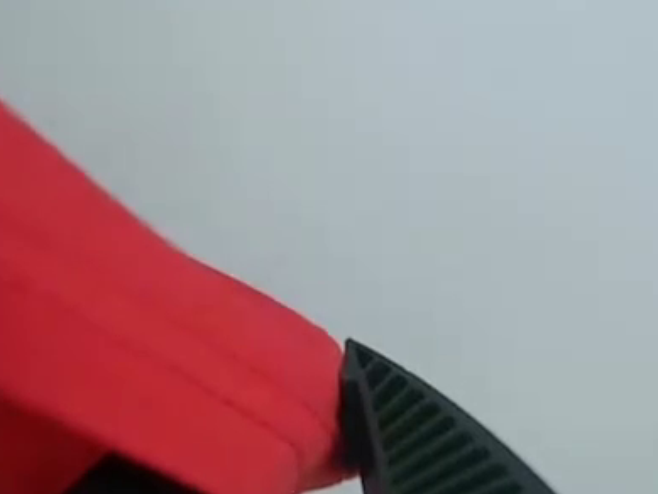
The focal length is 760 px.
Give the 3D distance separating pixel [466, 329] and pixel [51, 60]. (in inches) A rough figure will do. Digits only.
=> 7
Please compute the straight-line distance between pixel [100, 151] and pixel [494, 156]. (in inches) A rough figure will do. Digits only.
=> 6
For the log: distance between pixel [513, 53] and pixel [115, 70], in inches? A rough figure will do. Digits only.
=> 5
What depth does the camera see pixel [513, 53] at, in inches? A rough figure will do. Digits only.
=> 10
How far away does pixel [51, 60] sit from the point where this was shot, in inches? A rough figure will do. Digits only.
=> 11
